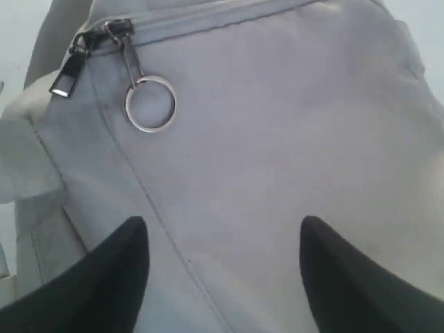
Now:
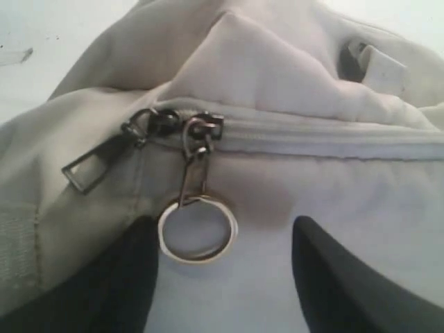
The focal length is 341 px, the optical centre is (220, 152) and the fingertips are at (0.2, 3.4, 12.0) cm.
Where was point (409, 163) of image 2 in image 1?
[270, 17]
